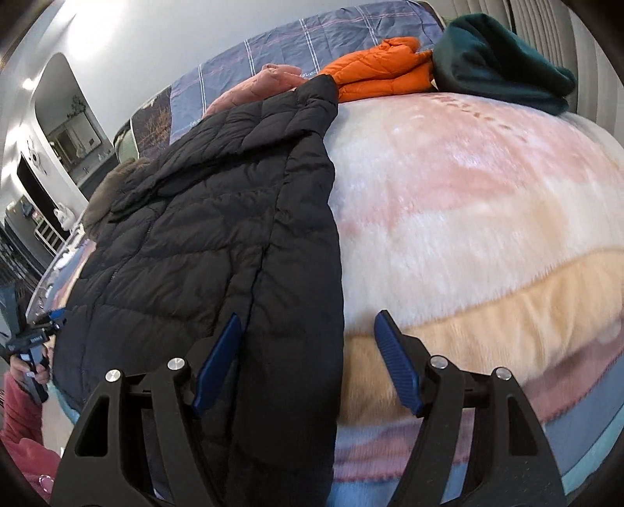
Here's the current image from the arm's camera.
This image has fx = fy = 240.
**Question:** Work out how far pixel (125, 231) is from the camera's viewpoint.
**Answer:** 28.6 cm or so.

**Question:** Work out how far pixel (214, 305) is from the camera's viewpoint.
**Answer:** 13.1 cm or so.

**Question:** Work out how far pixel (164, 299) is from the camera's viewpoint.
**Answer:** 14.3 cm or so.

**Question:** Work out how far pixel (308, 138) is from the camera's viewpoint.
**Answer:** 21.3 cm or so.

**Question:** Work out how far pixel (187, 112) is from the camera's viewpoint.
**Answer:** 102.4 cm or so.

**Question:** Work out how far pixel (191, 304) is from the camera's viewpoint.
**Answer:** 13.5 cm or so.

